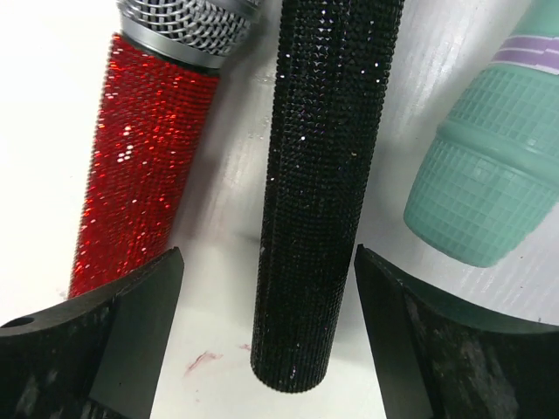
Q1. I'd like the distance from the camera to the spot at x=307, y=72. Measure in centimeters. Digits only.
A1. 10.7

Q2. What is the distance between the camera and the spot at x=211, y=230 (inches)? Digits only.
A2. 7.0

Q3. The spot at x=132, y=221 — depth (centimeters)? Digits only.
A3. 14.1

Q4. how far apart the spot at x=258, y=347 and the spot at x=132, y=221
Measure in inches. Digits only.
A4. 3.1

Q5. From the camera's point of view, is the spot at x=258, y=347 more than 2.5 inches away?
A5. Yes.

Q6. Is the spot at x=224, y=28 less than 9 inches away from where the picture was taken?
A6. Yes.

